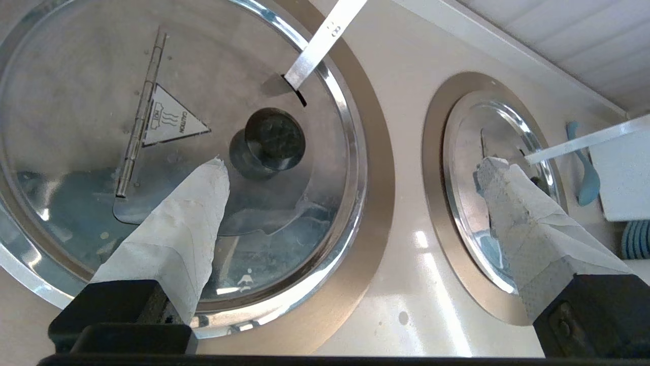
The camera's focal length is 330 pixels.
the depth at the surface at column 268, row 84? In cm, please.
25.3 centimeters
Measure how far the lid at pixel column 76, row 76 and the surface at column 194, row 79 are from each other. In cm, please.
6.6 centimeters
Please tell me the depth of the lid at pixel column 76, row 76 as seen from the camera. In cm, please.
18.7 centimeters
Checking: how far is the surface at column 178, row 113 from the surface at column 159, row 112? In cm, please.
1.1 centimeters
